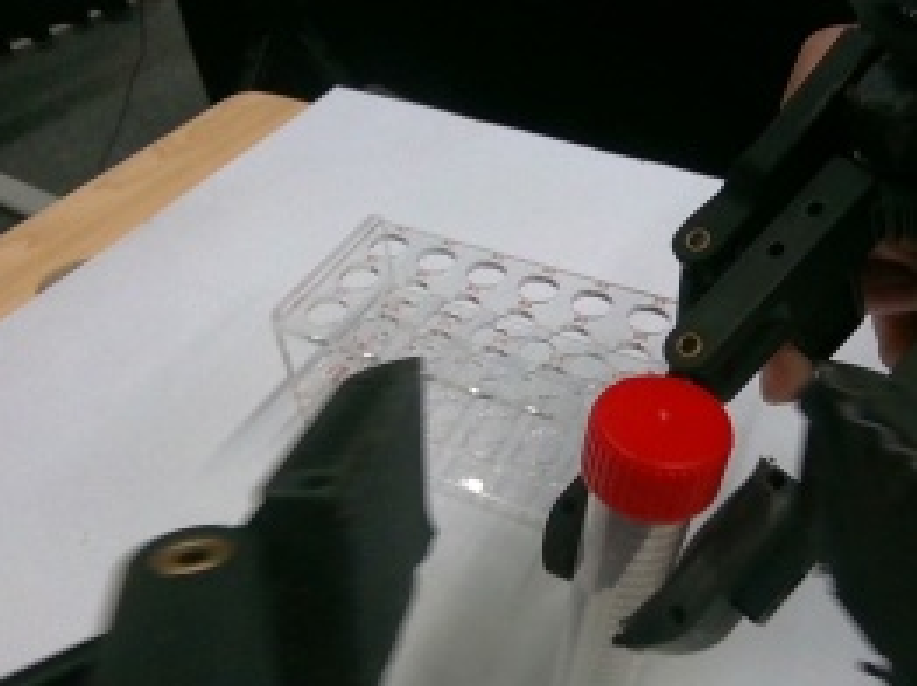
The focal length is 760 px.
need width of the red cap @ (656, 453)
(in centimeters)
1.9 cm or so.
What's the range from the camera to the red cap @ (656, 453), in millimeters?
Roughly 103 mm from the viewpoint.
